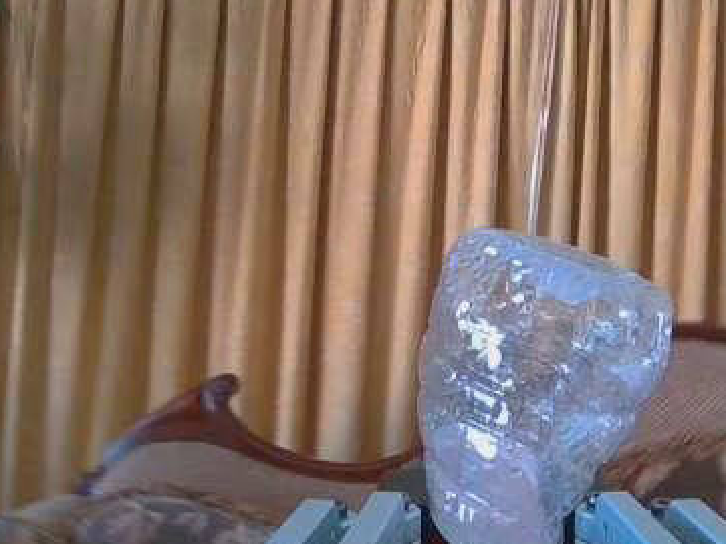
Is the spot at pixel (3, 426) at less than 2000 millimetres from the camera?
No

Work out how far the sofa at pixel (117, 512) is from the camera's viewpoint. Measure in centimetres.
~161.4 centimetres

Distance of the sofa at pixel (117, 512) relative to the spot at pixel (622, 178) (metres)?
~1.612 metres

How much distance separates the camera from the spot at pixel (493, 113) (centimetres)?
~232.7 centimetres

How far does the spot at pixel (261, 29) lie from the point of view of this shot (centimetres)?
~249.3 centimetres

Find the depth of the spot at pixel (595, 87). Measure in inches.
~90.9 inches

